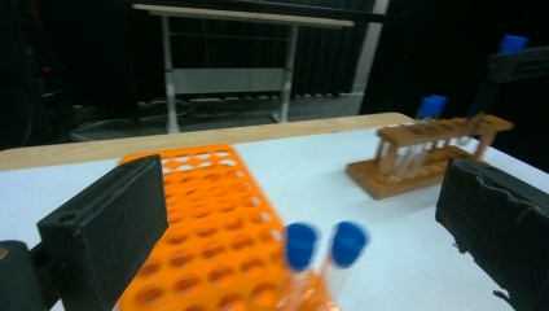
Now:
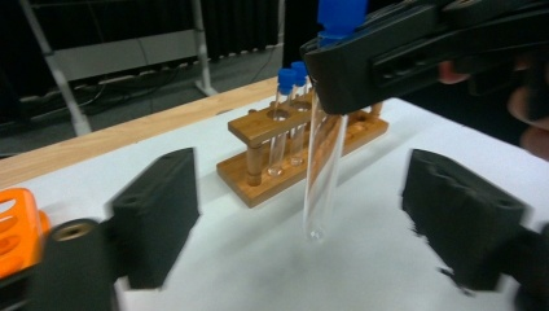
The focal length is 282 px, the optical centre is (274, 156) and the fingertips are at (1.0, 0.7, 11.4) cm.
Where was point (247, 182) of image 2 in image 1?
[376, 180]
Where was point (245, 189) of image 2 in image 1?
[374, 185]
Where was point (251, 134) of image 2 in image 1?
[402, 138]
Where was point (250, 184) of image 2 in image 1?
[378, 182]
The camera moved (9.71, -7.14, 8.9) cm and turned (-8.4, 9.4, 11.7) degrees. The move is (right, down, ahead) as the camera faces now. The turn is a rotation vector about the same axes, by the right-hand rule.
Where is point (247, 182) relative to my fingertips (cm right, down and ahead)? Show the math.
In image 1: (376, 180)
Lens distortion: small
Without the rotation = (376, 180) rotated by (8.4, -9.4, -11.7) degrees = (325, 123)
Parallax in x = 325 − 247 = 78 px
Pixels from centre = 325 − 274 = 51 px
Depth = (focal length × move right − pixels from centre × move ahead) ÷ parallax = (282 × 9.71 − 51 × 8.9) ÷ 78 = (2738.22 − 453.9) ÷ 78 = 2284.32 ÷ 78 = 29.3 cm
Right of the camera = (x − centre x) × depth ÷ focal length = (247 − 274) × 29.3 ÷ 282 = -2.8 cm
Down from the camera = (y − centre y) × depth ÷ focal length = (182 − 156) × 29.3 ÷ 282 = 2.7 cm
Offset = (right, down, depth) − fingertips = (-2.8, 2.7, 29.3) − (1.0, 0.7, 11.4) = (-3.8, 2.0, 17.9) cm
Between the fingers? no
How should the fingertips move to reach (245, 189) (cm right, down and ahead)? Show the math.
In image 1: (374, 185)
Lens distortion: small
Without the rotation = (374, 185) rotated by (8.4, -9.4, -11.7) degrees = (324, 128)
Parallax in x = 324 − 245 = 79 px
Pixels from centre = 324 − 274 = 50 px
Depth = (focal length × move right − pixels from centre × move ahead) ÷ parallax = (282 × 9.71 − 50 × 8.9) ÷ 79 = (2738.22 − 445) ÷ 79 = 2293.22 ÷ 79 = 29.0 cm
Right of the camera = (x − centre x) × depth ÷ focal length = (245 − 274) × 29.0 ÷ 282 = -3.0 cm
Down from the camera = (y − centre y) × depth ÷ focal length = (189 − 156) × 29.0 ÷ 282 = 3.4 cm
Offset = (right, down, depth) − fingertips = (-3.0, 3.4, 29.0) − (1.0, 0.7, 11.4) = (-4.0, 2.7, 17.6) cm
Between the fingers? no
